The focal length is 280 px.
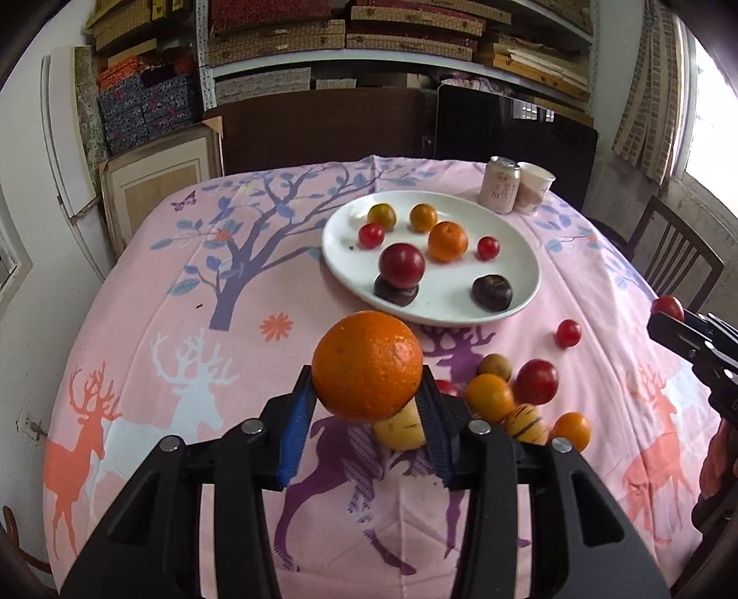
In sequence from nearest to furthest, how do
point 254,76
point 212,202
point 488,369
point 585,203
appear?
point 488,369 < point 212,202 < point 254,76 < point 585,203

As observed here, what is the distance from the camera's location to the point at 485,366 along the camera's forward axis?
0.213 meters

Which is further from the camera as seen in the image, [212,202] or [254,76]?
[254,76]

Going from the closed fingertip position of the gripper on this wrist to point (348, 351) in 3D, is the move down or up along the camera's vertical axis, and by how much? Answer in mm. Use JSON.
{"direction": "up", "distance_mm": 18}

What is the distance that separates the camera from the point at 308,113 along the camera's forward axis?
902 millimetres

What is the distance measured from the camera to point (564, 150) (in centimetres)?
98.1

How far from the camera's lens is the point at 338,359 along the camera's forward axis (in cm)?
9.8

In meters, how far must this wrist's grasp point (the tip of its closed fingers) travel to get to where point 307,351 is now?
0.119

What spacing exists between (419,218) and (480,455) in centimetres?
32.1

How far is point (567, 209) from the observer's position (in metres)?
0.456

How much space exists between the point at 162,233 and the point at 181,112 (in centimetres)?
94.5

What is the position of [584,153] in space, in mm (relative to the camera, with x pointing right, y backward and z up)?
(1134, -980, 776)

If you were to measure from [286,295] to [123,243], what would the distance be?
128.4 cm

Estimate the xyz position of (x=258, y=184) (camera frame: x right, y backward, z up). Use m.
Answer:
(-0.202, -0.477, 0.226)

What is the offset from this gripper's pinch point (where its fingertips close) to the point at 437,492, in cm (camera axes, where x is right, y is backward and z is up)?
(5.0, -3.1, -9.6)

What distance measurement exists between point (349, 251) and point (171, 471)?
11.61 inches

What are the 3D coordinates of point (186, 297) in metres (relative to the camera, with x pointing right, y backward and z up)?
(-0.203, -0.277, 0.007)

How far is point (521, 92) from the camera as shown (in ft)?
3.111

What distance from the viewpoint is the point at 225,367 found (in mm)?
224

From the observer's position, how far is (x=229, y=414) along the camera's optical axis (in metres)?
0.195

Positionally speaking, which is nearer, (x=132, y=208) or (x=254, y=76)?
(x=254, y=76)

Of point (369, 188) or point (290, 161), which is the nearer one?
point (369, 188)

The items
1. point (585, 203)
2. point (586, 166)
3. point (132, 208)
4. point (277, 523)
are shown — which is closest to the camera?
point (277, 523)

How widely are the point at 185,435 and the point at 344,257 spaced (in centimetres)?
24.1

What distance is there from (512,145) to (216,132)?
121.6 centimetres

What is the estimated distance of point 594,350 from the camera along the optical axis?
0.776 feet

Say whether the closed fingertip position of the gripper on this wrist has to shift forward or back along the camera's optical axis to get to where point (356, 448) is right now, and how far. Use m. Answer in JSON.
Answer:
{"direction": "forward", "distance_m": 0.055}
